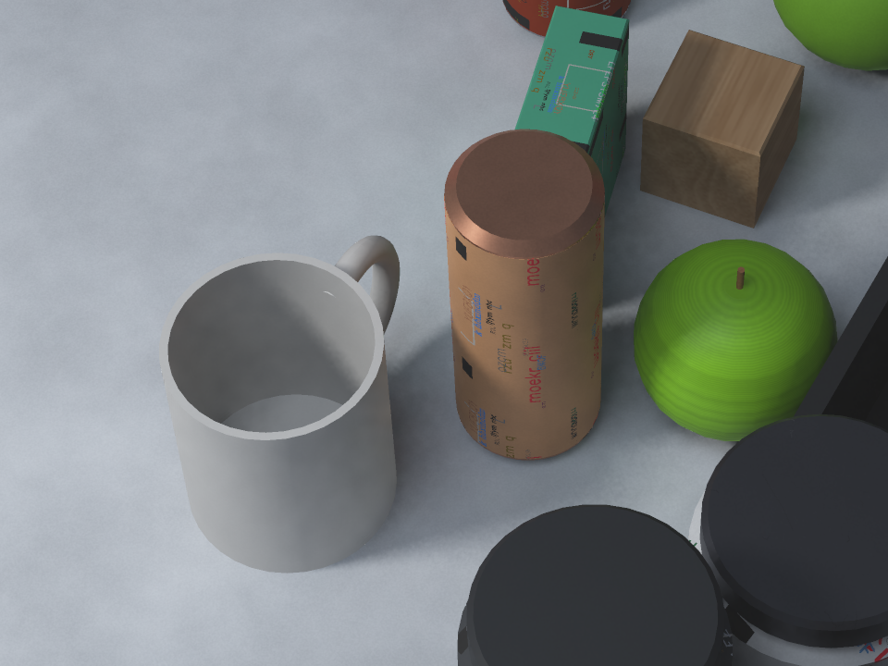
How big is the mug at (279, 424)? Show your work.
True size ~ 11.6 cm
Endpoints: (279, 253), (279, 572)
Size in pixels = 572 - 253 = 319 px
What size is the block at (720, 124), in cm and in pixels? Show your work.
True size ~ 6.4 cm
Endpoints: (693, 207), (746, 48)
Size in pixels = sqrt((746 - 693)**2 + (207 - 48)**2) = 168 px
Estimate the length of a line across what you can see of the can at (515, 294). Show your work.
True size ~ 5.2 cm
Endpoints: (450, 294), (602, 294)
Size in pixels = 602 - 450 = 152 px
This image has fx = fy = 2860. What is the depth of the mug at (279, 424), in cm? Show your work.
Depth = focal length * true size / size in pixels = 2860 * 11.6 / 319 = 104.0 cm
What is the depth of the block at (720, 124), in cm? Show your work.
Depth = focal length * true size / size in pixels = 2860 * 6.4 / 168 = 109.0 cm
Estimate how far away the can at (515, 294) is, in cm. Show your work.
Depth = focal length * true size / size in pixels = 2860 * 5.2 / 152 = 97.8 cm
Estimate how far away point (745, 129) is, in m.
1.062
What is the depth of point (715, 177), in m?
1.078
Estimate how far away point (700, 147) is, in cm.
106.7
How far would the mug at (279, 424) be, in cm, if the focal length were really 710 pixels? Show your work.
Depth = focal length * true size / size in pixels = 710 * 11.6 / 319 = 25.8 cm
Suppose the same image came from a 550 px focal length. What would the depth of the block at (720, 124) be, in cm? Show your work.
Depth = focal length * true size / size in pixels = 550 * 6.4 / 168 = 21.0 cm
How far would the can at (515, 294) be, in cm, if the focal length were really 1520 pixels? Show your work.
Depth = focal length * true size / size in pixels = 1520 * 5.2 / 152 = 52.0 cm
